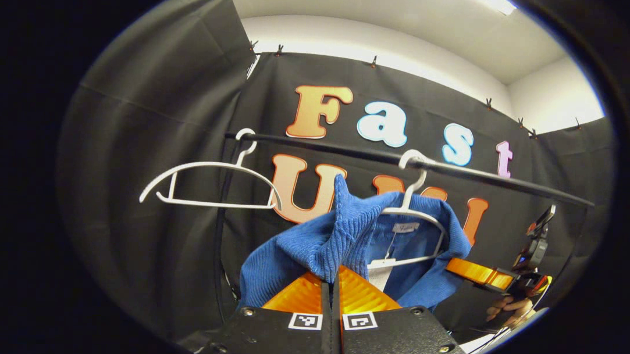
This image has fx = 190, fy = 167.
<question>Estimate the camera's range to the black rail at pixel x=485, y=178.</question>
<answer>Around 175 millimetres.</answer>
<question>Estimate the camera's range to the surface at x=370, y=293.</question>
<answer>Around 88 millimetres.</answer>
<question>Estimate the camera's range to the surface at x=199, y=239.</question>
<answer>Around 717 millimetres.</answer>
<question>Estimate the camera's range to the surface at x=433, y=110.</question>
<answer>Around 697 millimetres.</answer>
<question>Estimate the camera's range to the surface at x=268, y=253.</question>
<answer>Around 156 millimetres.</answer>
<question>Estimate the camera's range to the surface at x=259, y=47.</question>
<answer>Around 902 millimetres.</answer>
